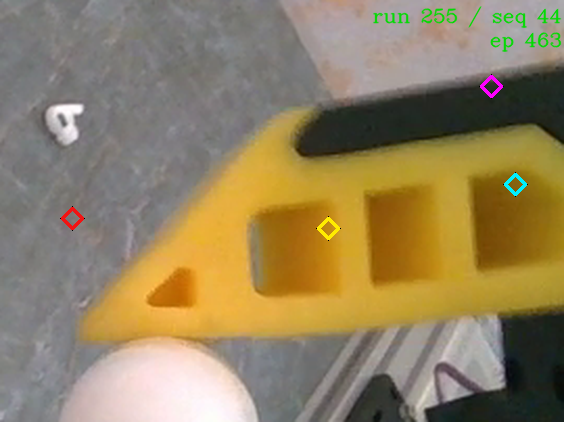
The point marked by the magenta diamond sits 10 centimeters from the camera.
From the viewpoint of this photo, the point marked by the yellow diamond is 10 centimeters away.
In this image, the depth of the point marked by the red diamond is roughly 43 centimeters.
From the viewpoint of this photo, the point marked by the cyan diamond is 10 centimeters away.
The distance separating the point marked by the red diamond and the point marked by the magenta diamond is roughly 36 centimeters.
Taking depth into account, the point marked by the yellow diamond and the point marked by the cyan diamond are 2 centimeters apart.
